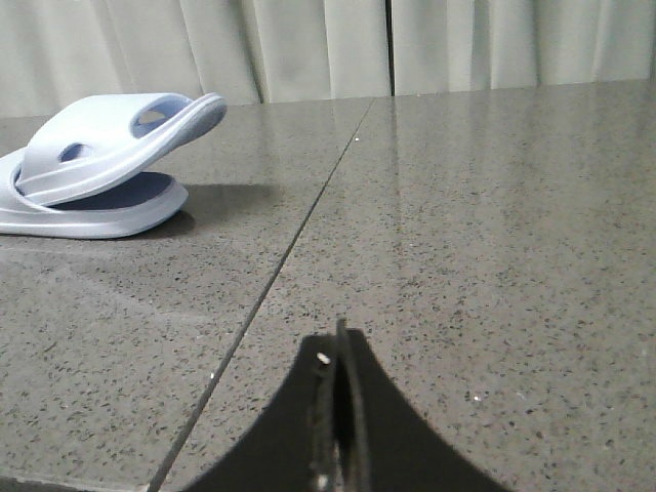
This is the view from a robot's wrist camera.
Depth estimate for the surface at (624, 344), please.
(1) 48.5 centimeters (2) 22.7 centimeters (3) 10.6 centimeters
(2)
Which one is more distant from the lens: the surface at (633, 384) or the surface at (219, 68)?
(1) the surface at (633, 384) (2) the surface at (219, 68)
(2)
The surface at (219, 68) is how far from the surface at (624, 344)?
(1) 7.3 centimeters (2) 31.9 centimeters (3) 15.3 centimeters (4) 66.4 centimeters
(4)
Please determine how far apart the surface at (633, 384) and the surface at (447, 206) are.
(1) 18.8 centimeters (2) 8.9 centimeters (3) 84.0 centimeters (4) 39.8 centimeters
(1)
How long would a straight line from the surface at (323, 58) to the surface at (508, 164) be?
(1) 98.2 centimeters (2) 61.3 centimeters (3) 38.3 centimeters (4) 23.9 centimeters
(3)
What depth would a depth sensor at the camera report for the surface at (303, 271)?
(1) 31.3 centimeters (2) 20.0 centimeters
(1)
